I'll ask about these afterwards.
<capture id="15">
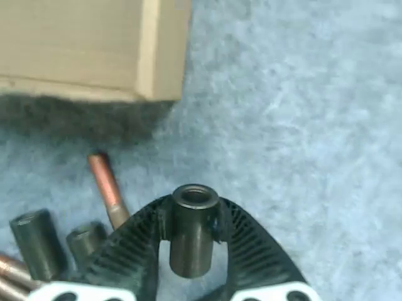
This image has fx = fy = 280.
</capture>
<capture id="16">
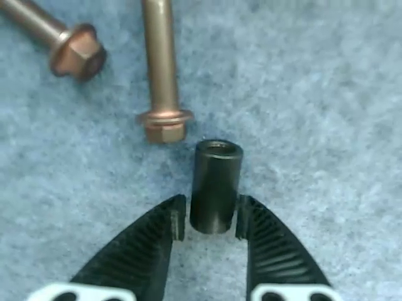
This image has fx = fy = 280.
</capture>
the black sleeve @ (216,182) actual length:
37mm
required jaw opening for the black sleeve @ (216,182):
17mm
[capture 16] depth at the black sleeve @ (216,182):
102mm
